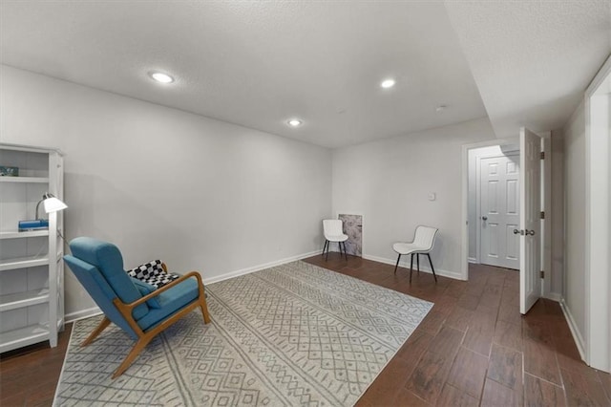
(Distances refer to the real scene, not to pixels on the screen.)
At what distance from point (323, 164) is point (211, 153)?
8.46ft

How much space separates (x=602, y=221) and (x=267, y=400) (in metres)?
2.70

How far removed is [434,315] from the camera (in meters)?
2.38

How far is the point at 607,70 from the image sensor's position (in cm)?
136

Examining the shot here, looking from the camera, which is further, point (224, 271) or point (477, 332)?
point (224, 271)

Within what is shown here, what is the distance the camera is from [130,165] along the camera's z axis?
2637 mm

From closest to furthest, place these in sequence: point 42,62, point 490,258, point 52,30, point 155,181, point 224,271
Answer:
point 52,30
point 42,62
point 155,181
point 224,271
point 490,258

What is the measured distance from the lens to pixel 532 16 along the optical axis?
107 cm

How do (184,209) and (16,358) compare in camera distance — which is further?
(184,209)

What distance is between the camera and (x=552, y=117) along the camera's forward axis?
236 cm

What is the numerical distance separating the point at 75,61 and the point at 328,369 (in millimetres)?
3425

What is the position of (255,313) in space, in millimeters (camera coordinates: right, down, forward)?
(-567, 1248, 2432)

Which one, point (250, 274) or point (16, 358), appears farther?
point (250, 274)

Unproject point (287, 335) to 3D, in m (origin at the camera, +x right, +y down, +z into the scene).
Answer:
(-0.17, 1.26, 2.04)

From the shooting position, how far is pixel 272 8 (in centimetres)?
136

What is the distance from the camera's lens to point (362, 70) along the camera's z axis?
204 cm

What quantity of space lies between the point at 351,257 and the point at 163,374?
378cm

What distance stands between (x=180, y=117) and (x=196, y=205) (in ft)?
4.12

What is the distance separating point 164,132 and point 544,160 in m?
4.90

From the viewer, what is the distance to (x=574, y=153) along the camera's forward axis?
215 centimetres

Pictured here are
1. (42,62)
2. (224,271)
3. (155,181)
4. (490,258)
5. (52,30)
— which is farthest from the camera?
(490,258)

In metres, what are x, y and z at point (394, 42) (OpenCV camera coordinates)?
(0.69, -1.25, 1.67)

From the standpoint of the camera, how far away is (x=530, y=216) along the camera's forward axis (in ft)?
7.94
